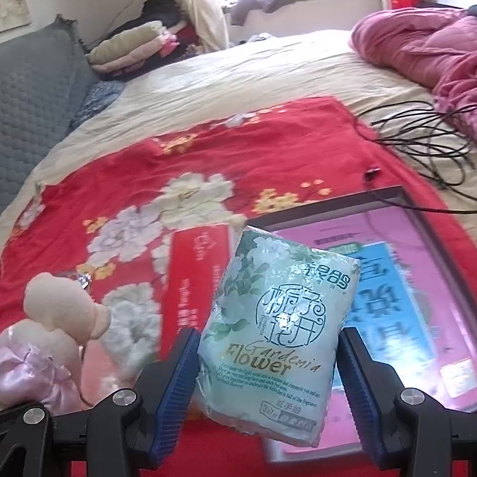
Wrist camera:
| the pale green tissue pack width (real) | 4.8cm. |
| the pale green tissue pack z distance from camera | 11.3cm. |
